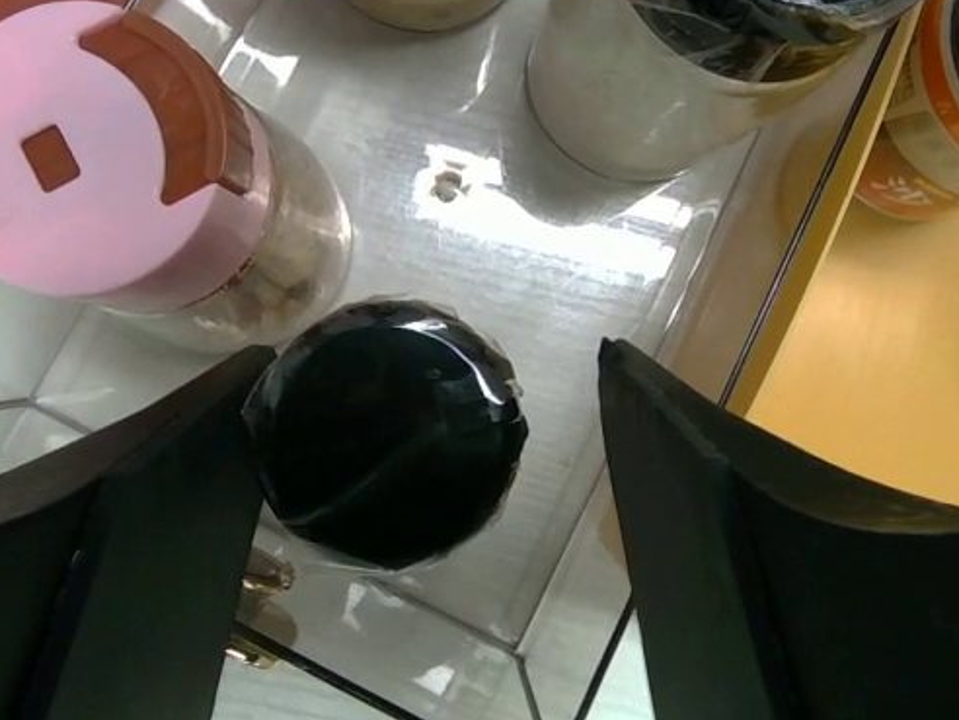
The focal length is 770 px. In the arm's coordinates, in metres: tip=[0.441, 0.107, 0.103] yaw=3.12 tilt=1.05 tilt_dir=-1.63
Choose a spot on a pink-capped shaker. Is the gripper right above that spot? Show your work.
Pink-capped shaker: at (82, 157)
Where the gripper would land: (438, 358)
Gap right in the image ≈ -0.054 m
Gap up in the image ≈ 0.029 m
Image right, in the arm's axes = (cos(yaw), sin(yaw)) = (cos(3.12), sin(3.12)) = (-1.000, 0.022)
Image up, in the arm's axes = (-sin(yaw), cos(yaw)) = (-0.022, -1.000)
Move = gap right × image right + gap up × image up = -0.054 × (-1.000, 0.022) + 0.029 × (-0.022, -1.000) = (0.053, -0.030) m
Target = tip + move = (0.441, 0.107) + (0.053, -0.030) = (0.494, 0.077) m
Distance to move = √(0.053² + (-0.030)²) = 0.061 m
Lined up (within 0.02 m)? 0.061 ≥ 0.02, so no
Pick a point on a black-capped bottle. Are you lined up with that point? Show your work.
Black-capped bottle: at (390, 430)
Where the gripper would land: (438, 358)
Gap right in the image ≈ -0.008 m
Gap up in the image ≈ -0.011 m
Image right, in the arm's axes = (cos(yaw), sin(yaw)) = (cos(3.12), sin(3.12)) = (-1.000, 0.022)
Image up, in the arm's axes = (-sin(yaw), cos(yaw)) = (-0.022, -1.000)
Move = gap right × image right + gap up × image up = -0.008 × (-1.000, 0.022) + (-0.011) × (-0.022, -1.000) = (0.008, 0.011) m
Target = tip + move = (0.441, 0.107) + (0.008, 0.011) = (0.449, 0.118) m
Distance to move = √(0.008² + 0.011²) = 0.014 m
Lined up (within 0.02 m)? 0.014 < 0.02, so yes
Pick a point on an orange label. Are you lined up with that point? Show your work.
Orange label: at (940, 80)
Where the gripper would land: (438, 358)
Gap right in the image ≈ 0.115 m
Gap up in the image ≈ 0.061 m
Image right, in the arm's axes = (cos(yaw), sin(yaw)) = (cos(3.12), sin(3.12)) = (-1.000, 0.022)
Image up, in the arm's axes = (-sin(yaw), cos(yaw)) = (-0.022, -1.000)
Move = gap right × image right + gap up × image up = 0.115 × (-1.000, 0.022) + 0.061 × (-0.022, -1.000) = (-0.116, -0.058) m
Target = tip + move = (0.441, 0.107) + (-0.116, -0.058) = (0.325, 0.049) m
Distance to move = √((-0.116)² + (-0.058)²) = 0.130 m
Lined up (within 0.02 m)? 0.130 ≥ 0.02, so no
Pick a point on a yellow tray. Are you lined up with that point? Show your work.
Yellow tray: at (891, 371)
Where the gripper would land: (438, 358)
Gap right in the image ≈ 0.137 m
Gap up in the image ≈ -0.002 m
Image right, in the arm's axes = (cos(yaw), sin(yaw)) = (cos(3.12), sin(3.12)) = (-1.000, 0.022)
Image up, in the arm's axes = (-sin(yaw), cos(yaw)) = (-0.022, -1.000)
Move = gap right × image right + gap up × image up = 0.137 × (-1.000, 0.022) + (-0.002) × (-0.022, -1.000) = (-0.137, 0.005) m
Target = tip + move = (0.441, 0.107) + (-0.137, 0.005) = (0.304, 0.112) m
Distance to move = √((-0.137)² + 0.005²) = 0.137 m
Lined up (within 0.02 m)? 0.137 ≥ 0.02, so no
